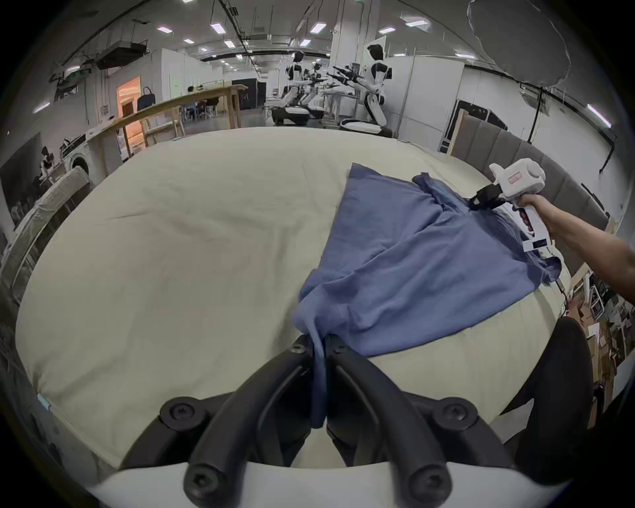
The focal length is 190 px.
Hey, which is nearer the camera, point <279, 170> or point <320, 154>?
Answer:
Point <279, 170>.
Measure point <416, 122> to point <279, 170>, straight line.
Answer:
Approx. 126 inches.
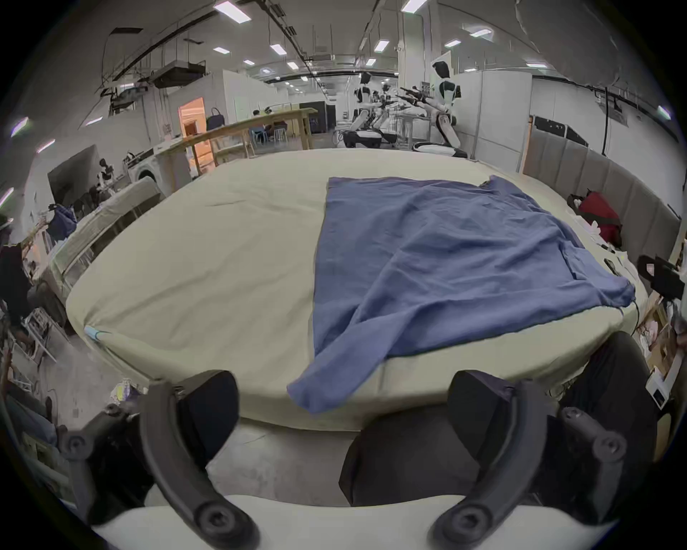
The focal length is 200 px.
Hey, which is nearer the camera, point <522, 278> or point <506, 187>?
Answer:
Point <522, 278>.
Measure point <333, 189> to point <506, 187>, straight line.
Answer:
Approx. 20 inches.
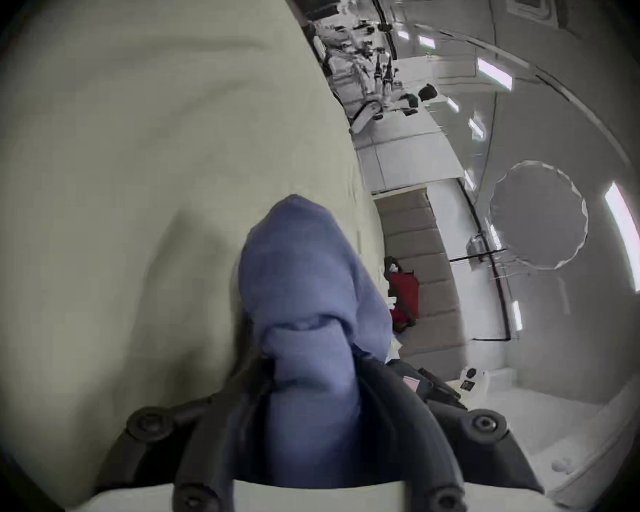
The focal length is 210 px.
Hey, which is nearer the camera, point <489, 246> or point <395, 194>?
Answer:
Point <395, 194>.
Measure point <422, 224> to point <395, 194>, straight line.
Answer:
Approx. 12 inches.
